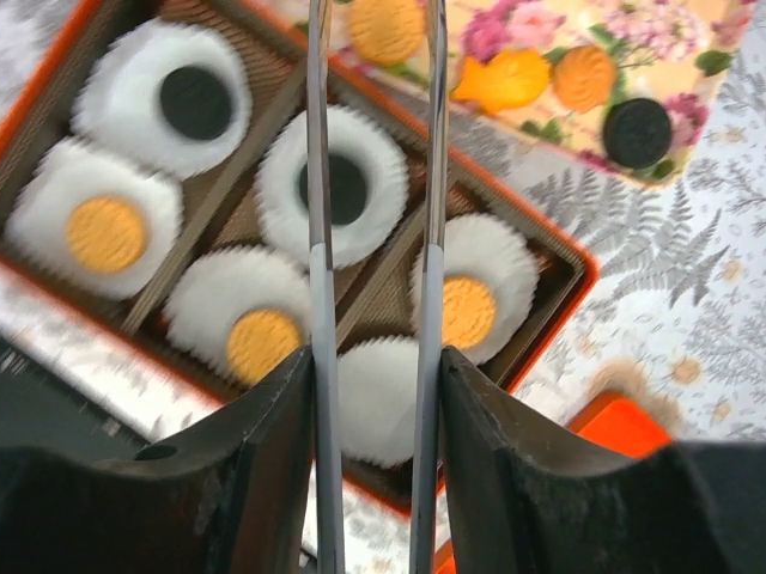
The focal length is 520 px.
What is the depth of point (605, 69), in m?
0.33
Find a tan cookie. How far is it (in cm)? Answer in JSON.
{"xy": [104, 230], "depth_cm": 32.1}
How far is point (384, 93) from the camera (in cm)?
33.5
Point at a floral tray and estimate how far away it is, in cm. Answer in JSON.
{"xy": [668, 41], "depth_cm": 34.6}
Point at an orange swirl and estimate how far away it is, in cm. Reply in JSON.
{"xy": [584, 71], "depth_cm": 33.2}
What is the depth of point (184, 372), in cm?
30.5
